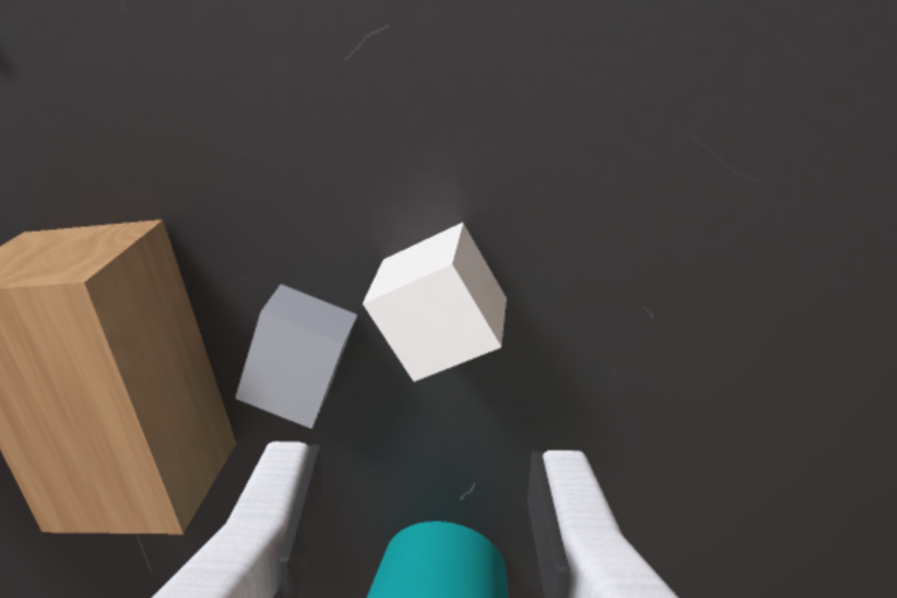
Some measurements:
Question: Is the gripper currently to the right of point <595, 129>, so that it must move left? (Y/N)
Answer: N

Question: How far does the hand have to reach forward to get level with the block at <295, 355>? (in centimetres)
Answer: 9 cm

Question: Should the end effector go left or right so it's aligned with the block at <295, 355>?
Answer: left

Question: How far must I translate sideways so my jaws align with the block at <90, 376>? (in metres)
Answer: 0.10 m left

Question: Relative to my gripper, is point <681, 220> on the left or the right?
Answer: right

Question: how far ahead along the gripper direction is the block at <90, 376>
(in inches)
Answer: 3 in

